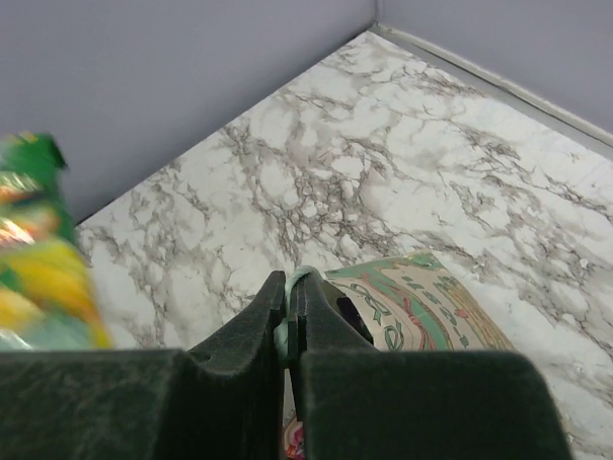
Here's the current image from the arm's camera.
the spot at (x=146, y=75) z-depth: 665 millimetres
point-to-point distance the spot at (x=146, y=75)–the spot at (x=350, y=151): 364 millimetres
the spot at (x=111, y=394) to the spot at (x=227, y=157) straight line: 713 millimetres
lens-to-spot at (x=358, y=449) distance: 30 millimetres
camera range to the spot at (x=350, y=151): 646 millimetres
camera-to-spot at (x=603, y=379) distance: 391 millimetres
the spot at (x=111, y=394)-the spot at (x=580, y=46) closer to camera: The spot at (x=111, y=394)
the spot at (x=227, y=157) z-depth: 720 millimetres
